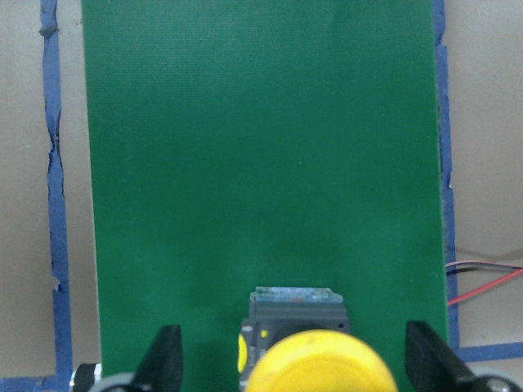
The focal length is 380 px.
Camera distance of the button? No need to be exact. Answer in a sentence.
Measured from the camera, the button is 5 inches away.
